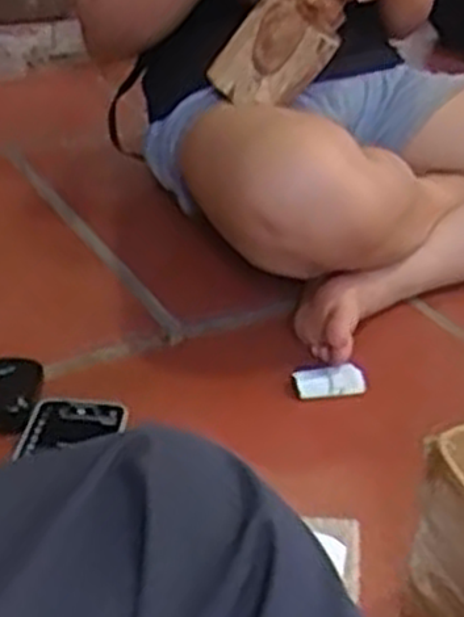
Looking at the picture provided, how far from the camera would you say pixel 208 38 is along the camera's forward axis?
3.362 feet

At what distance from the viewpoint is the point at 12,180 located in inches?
49.60

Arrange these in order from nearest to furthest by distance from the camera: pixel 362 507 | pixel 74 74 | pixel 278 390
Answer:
pixel 362 507
pixel 278 390
pixel 74 74

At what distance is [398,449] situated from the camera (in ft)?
2.71

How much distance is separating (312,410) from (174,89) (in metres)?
0.43

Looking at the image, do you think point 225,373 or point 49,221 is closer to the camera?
point 225,373

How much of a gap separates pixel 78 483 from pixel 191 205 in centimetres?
67.7

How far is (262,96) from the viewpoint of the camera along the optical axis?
986 mm

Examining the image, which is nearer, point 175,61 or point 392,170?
point 392,170

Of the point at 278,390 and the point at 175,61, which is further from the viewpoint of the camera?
the point at 175,61

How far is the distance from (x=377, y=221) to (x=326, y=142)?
0.292ft

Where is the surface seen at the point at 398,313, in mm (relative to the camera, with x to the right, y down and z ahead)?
(169, 4, 1008)

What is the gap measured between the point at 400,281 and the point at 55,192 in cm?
46.0

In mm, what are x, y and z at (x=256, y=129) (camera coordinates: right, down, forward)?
(24, -176, 960)

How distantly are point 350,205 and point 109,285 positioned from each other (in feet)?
1.00

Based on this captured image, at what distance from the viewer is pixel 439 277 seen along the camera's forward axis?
3.512 ft

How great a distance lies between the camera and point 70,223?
115.8 centimetres

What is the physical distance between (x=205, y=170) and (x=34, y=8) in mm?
648

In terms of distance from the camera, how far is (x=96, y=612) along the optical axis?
0.41m

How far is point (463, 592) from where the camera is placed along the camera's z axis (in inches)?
22.77

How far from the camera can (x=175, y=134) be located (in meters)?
1.08

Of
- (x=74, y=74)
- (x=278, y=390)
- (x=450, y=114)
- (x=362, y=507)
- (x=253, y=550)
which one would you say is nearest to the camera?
(x=253, y=550)

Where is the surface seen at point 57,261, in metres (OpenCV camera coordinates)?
(-0.196, -0.052, 1.092)
